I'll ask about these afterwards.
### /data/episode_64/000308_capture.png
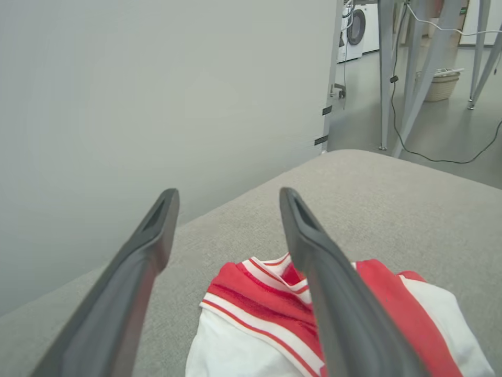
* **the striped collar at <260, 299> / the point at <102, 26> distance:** 44.5 cm
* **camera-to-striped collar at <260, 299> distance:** 25.0 cm
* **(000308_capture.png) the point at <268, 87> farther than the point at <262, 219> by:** 20.7 cm
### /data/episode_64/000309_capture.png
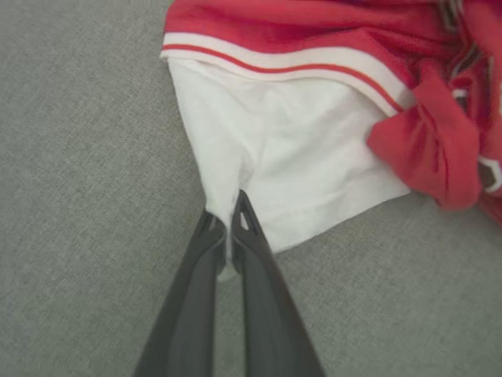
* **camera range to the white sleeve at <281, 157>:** 13.2 cm
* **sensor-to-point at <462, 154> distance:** 10.5 cm
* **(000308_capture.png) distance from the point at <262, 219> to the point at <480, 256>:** 27.7 cm
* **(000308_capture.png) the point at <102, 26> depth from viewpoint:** 35.8 cm
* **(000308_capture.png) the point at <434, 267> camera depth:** 32.8 cm
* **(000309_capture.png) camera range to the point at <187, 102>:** 13.0 cm
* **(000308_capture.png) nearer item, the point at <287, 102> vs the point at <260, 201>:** The point at <260, 201>
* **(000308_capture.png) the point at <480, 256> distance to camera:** 34.7 cm
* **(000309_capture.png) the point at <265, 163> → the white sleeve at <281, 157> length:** 0.9 cm
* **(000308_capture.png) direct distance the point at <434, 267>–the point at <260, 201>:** 24.9 cm
